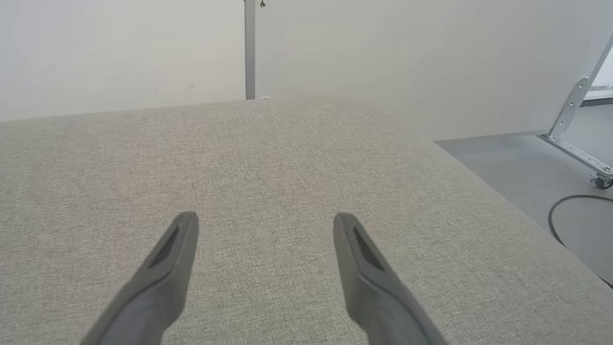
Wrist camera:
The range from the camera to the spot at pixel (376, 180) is 316 mm.
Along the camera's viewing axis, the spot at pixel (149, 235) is 224 mm out.
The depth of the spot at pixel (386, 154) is 360 mm.
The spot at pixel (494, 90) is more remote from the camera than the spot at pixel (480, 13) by 156 mm.
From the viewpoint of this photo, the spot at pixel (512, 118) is 1016 mm away.
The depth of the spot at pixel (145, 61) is 545 mm.
